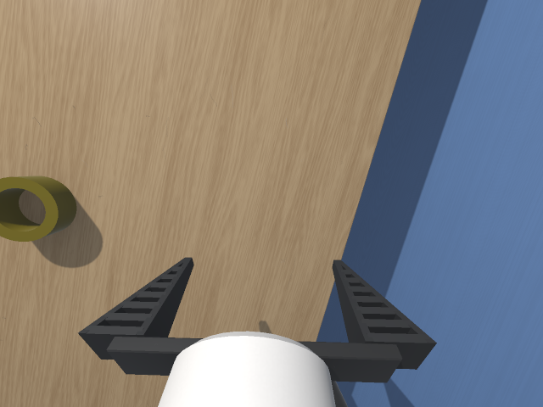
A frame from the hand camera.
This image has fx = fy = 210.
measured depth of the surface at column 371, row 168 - 23.2 in
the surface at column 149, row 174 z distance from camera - 7.1 in
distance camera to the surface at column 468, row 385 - 11.2 in
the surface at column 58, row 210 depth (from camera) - 6.1 in
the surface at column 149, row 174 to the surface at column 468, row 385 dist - 18.7 in
